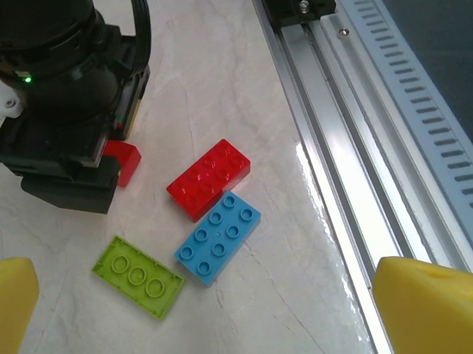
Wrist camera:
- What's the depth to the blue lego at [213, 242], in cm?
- Somewhere near 24.0 cm.
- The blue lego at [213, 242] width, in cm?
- Somewhere near 3.2 cm.
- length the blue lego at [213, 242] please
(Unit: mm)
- Best guess, 62 mm.
